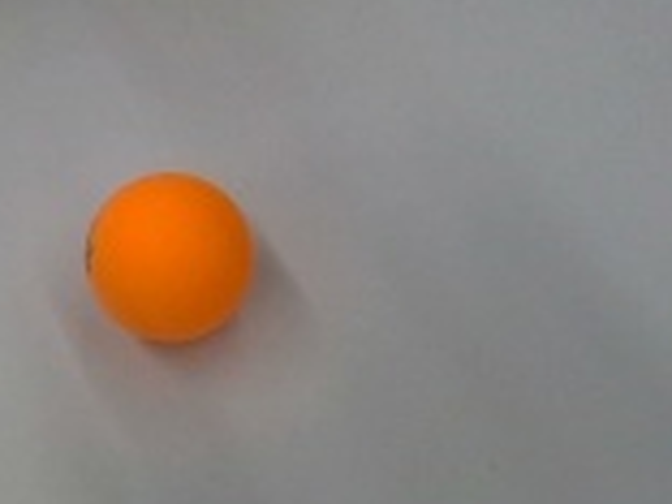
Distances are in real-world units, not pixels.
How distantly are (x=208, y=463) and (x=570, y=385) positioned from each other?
8.8cm

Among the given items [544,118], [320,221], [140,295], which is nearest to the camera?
[140,295]

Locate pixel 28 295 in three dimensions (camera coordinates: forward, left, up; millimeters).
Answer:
(232, 79, -11)

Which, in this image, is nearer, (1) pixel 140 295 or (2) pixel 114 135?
(1) pixel 140 295

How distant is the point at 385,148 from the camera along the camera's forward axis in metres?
0.27

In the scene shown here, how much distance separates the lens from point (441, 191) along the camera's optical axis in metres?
0.27

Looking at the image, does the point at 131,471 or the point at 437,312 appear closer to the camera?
the point at 131,471

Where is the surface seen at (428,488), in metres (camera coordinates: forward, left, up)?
(0.222, -0.019, -0.053)

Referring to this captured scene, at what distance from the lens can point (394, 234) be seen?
25.7 centimetres

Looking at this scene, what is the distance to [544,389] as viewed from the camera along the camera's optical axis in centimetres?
23.9

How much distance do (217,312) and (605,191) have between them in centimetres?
11.7

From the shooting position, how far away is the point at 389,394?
0.23 metres

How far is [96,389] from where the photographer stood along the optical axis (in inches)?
8.75

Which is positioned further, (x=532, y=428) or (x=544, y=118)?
(x=544, y=118)

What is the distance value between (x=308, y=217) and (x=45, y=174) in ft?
0.24

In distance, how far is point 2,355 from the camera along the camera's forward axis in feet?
0.73

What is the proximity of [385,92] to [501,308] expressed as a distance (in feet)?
0.24

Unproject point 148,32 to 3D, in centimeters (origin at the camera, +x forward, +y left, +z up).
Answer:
(28.3, 5.8, 6.8)

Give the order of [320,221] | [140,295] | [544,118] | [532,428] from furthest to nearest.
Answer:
[544,118] > [320,221] > [532,428] > [140,295]

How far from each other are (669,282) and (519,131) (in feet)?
0.18

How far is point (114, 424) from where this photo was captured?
0.22 meters

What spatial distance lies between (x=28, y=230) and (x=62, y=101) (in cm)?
4.5

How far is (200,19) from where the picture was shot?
288 millimetres
